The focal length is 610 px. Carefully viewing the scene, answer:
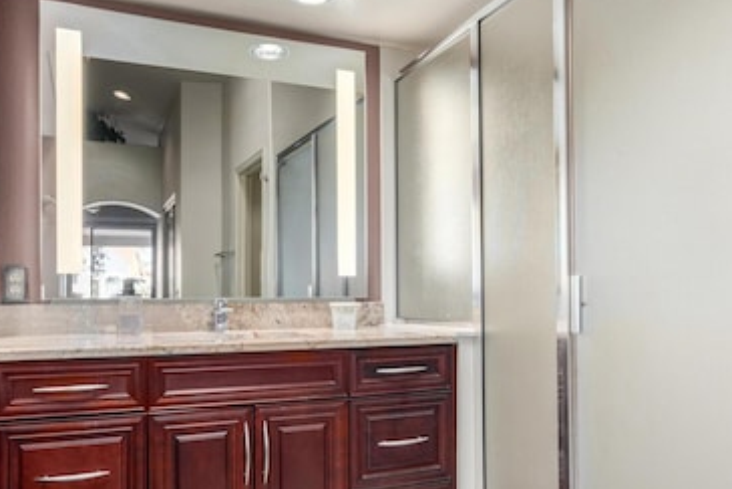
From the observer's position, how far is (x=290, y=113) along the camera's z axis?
9.00 ft

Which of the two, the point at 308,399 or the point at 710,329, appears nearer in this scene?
the point at 710,329

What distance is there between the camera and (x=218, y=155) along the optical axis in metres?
2.56

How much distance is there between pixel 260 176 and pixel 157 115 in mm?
480

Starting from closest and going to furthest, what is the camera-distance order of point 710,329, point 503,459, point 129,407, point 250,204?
point 710,329 → point 129,407 → point 503,459 → point 250,204

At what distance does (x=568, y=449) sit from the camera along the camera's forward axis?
1794mm

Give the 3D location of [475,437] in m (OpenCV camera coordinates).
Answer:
(0.39, 0.71, 2.22)

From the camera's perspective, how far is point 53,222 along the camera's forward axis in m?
2.23

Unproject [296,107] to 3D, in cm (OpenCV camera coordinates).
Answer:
(-32, -60, 275)

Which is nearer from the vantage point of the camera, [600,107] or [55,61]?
[600,107]

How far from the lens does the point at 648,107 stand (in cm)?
160

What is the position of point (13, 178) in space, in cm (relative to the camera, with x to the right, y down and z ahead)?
(-130, -24, 219)

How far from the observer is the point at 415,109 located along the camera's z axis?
2.80 meters

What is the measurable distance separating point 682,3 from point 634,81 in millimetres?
198

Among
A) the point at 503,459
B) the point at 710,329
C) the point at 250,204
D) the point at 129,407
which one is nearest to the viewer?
the point at 710,329

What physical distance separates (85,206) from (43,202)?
148 millimetres

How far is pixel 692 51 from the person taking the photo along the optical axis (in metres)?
1.50

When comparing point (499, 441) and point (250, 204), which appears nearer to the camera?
point (499, 441)

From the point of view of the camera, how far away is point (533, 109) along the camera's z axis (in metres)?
2.02

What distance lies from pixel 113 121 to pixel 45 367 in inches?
42.8

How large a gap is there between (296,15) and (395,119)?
0.65m

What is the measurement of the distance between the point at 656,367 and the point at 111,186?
77.2 inches

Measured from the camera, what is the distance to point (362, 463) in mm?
2077
